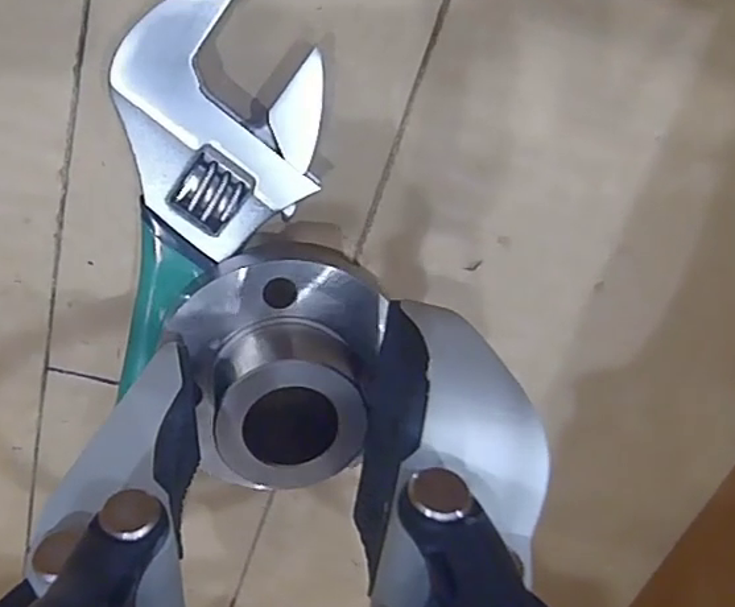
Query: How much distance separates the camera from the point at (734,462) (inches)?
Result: 6.6 in.
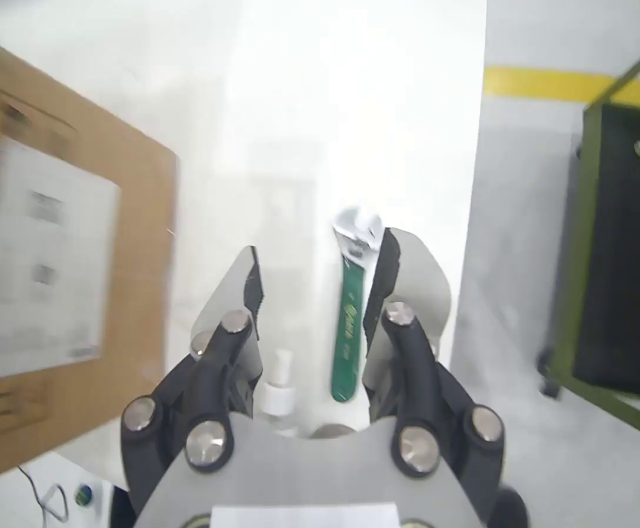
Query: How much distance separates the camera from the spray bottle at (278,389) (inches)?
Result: 9.4 in.
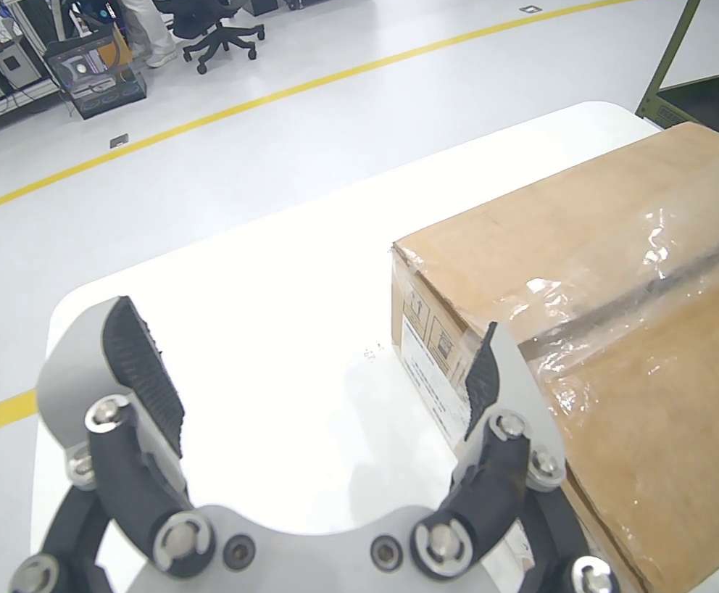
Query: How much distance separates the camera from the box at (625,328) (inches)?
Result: 8.8 in.
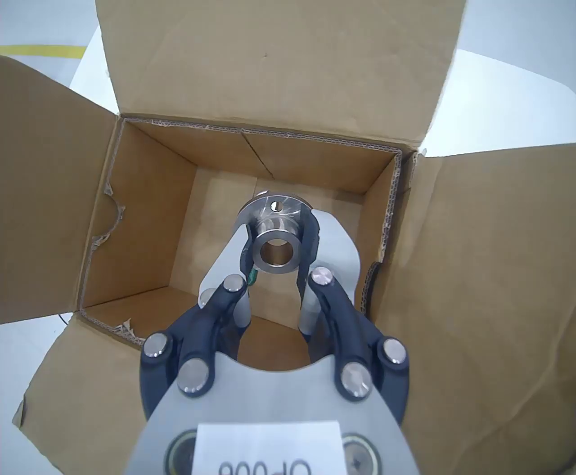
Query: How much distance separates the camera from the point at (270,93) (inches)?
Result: 6.6 in.
